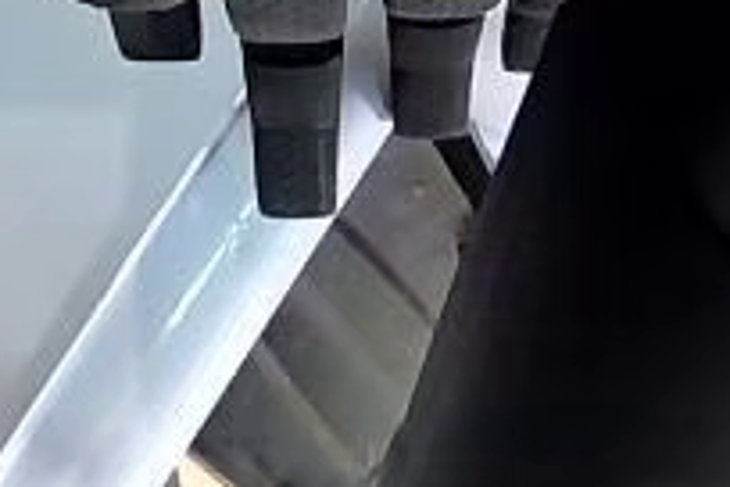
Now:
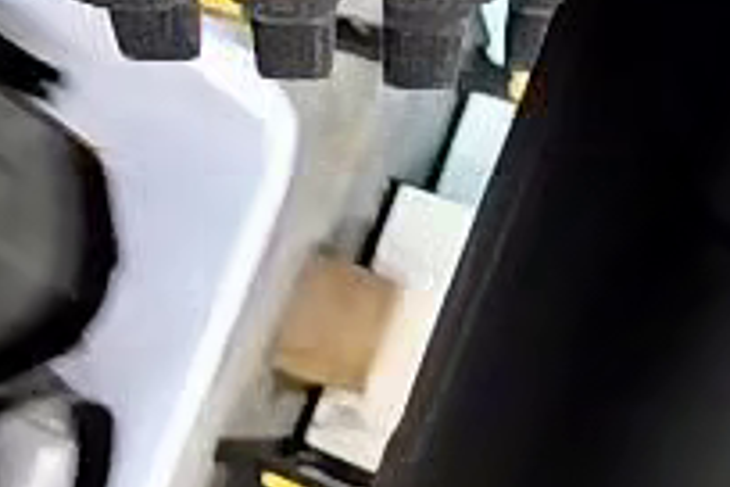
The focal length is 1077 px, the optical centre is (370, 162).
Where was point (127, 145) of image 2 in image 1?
hidden
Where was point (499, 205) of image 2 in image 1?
on the gripper
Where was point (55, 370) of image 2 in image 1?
out of view
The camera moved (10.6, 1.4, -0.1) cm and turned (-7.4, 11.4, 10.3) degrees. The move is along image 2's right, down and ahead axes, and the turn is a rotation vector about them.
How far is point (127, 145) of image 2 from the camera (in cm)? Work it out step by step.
Match in image 1: hidden, so can't triangulate
Depth: about 52.8 cm
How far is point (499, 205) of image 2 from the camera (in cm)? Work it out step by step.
Match in image 1: it moves with the camera, so can't triangulate
Depth: about 6.6 cm
